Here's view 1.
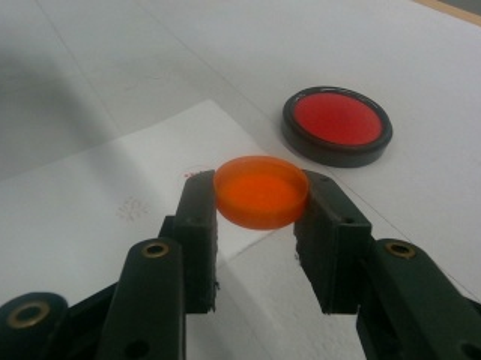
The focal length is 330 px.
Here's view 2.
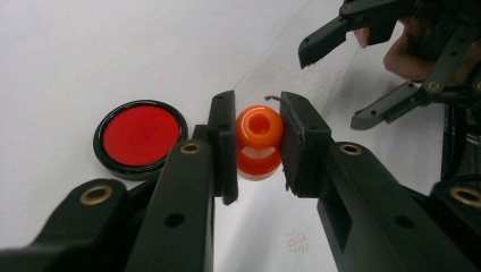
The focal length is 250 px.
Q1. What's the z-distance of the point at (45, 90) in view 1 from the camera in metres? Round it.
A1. 0.23

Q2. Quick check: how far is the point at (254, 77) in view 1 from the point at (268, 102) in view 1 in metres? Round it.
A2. 0.04

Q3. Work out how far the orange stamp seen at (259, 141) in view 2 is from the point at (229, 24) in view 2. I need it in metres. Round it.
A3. 0.25

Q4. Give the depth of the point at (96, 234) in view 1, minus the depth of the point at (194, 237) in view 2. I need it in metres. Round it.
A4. 0.10

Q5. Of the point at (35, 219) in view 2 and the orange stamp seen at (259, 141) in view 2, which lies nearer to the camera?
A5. orange stamp seen at (259, 141) in view 2

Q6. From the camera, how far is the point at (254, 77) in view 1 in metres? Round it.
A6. 0.26

